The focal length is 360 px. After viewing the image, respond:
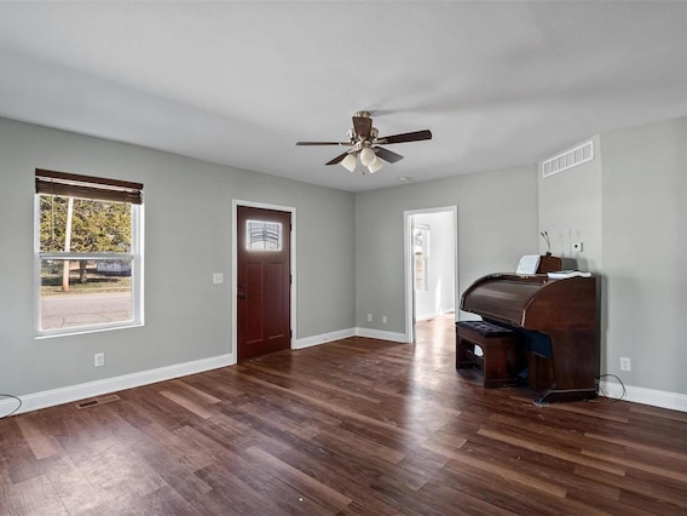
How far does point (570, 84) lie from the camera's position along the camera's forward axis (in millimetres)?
2490

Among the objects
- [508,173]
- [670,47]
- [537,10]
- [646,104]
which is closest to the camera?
[537,10]

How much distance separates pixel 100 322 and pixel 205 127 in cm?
222

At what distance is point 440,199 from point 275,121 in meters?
3.05

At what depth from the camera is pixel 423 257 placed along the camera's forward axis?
812 cm

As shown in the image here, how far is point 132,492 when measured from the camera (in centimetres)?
199

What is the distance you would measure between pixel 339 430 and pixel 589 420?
201cm

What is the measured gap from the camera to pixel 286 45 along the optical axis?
202cm

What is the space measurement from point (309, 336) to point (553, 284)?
11.6ft

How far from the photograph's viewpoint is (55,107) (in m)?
2.83

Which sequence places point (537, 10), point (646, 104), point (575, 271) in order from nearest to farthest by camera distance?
point (537, 10)
point (646, 104)
point (575, 271)

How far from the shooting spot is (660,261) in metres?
3.15

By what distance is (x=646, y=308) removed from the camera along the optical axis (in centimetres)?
321

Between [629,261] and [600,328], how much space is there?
2.27 feet

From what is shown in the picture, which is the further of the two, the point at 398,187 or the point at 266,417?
the point at 398,187

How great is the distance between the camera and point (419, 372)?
4.14 meters

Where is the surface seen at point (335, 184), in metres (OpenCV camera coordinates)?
(-0.13, -1.17, 5.69)

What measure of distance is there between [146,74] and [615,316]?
4.35 meters

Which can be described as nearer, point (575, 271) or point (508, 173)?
point (575, 271)

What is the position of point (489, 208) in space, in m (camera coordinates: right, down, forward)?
(2.01, -0.67, 4.90)

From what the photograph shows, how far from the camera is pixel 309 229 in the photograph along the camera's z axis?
5.60 meters

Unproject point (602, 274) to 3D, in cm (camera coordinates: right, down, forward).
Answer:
(248, 16, 341)

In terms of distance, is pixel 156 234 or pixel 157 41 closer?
pixel 157 41
